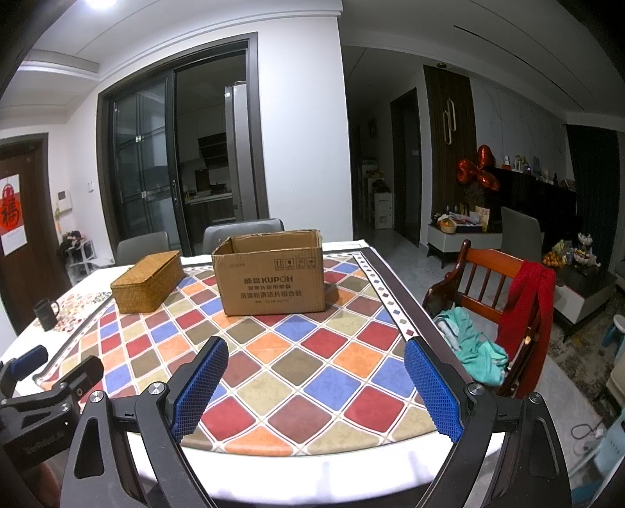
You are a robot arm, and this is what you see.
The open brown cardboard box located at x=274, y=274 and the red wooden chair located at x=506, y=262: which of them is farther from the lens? the red wooden chair
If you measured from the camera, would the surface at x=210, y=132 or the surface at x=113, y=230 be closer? the surface at x=113, y=230
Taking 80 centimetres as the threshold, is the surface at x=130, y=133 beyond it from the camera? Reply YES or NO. YES
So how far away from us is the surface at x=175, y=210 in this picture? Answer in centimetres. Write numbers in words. one hundred sixty-two centimetres
